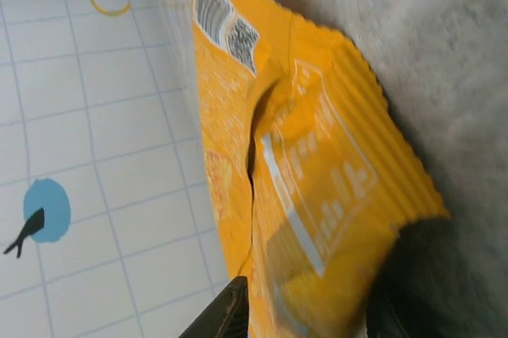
Input: What's the z-distance of the yellow-orange packet from the camera?
[a] 77 millimetres [b] 141 millimetres [c] 471 millimetres [d] 257 millimetres
Output: [a] 77 millimetres
Input: Compute the x-y correction (tool frame, no approach) needed to point the gripper at the yellow-orange packet.
[a] right: 1 millimetre, down: 36 millimetres [b] right: 1 millimetre, up: 36 millimetres
Output: [b] right: 1 millimetre, up: 36 millimetres
